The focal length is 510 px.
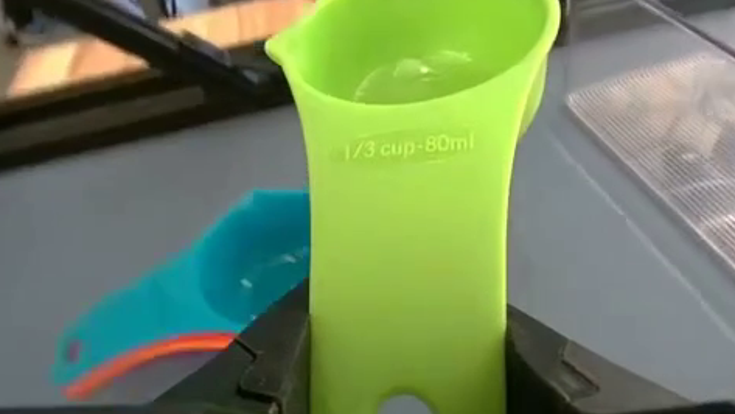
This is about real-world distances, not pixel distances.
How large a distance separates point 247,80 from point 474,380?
0.317 m

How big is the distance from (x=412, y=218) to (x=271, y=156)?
26.0 cm

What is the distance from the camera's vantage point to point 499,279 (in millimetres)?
84

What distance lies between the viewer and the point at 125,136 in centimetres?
36.0

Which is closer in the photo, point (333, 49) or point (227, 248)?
point (333, 49)

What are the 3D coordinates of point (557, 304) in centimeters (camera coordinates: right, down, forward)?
(9.1, 4.7, 24.3)

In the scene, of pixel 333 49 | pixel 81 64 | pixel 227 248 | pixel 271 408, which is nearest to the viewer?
pixel 271 408

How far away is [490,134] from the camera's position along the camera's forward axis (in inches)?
3.56

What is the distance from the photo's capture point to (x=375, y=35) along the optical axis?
0.135 m

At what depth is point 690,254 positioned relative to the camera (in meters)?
0.250

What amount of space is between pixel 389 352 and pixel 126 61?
440 millimetres

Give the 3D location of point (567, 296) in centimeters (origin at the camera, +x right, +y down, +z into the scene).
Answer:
(9.6, 4.3, 24.5)

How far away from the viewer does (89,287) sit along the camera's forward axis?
0.924 ft

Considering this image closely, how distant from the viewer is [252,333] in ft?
0.251

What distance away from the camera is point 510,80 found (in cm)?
9.2

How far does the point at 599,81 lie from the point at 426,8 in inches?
9.89

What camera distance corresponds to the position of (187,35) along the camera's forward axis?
0.339 meters

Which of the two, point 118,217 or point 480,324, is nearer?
point 480,324

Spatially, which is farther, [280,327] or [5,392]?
[5,392]

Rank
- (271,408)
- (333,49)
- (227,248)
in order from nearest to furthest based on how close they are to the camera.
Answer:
(271,408), (333,49), (227,248)

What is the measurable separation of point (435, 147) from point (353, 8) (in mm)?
58

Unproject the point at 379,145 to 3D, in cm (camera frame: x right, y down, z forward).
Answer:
(0.2, -1.1, 9.3)

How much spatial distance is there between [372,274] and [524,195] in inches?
8.70
